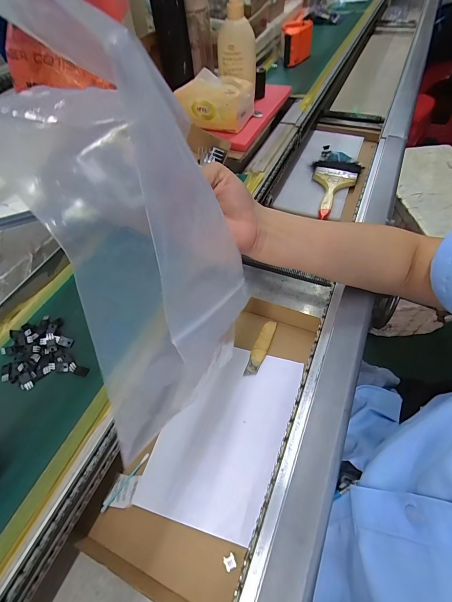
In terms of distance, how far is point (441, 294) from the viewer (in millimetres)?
280

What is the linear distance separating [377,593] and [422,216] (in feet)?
2.893

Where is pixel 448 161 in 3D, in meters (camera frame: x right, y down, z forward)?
(0.747, -0.467, 1.006)

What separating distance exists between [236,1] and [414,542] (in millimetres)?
765

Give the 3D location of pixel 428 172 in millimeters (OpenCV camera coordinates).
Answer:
(650, -411, 962)

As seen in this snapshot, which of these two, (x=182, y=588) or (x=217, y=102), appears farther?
(x=217, y=102)

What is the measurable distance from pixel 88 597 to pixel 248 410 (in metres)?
0.254

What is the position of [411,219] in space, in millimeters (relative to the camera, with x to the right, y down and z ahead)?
(550, -241, 889)

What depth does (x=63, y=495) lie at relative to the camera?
0.269 metres

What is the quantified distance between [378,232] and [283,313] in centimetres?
18.6

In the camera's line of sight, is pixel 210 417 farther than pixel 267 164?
No

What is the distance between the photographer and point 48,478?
0.265 m

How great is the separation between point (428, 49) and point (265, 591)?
250.9 centimetres

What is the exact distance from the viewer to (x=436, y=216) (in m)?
0.831

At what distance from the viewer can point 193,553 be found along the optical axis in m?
0.316

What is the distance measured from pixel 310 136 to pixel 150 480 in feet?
2.843

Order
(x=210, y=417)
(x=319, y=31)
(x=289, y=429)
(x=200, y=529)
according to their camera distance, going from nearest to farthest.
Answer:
(x=289, y=429) → (x=200, y=529) → (x=210, y=417) → (x=319, y=31)

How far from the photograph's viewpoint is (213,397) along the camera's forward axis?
414 mm

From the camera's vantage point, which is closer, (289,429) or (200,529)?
(289,429)

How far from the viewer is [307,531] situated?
0.242 meters

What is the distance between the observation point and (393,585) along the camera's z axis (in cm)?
20.6

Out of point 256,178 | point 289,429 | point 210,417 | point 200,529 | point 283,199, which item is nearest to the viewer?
point 289,429

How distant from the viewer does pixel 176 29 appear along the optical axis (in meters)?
0.573
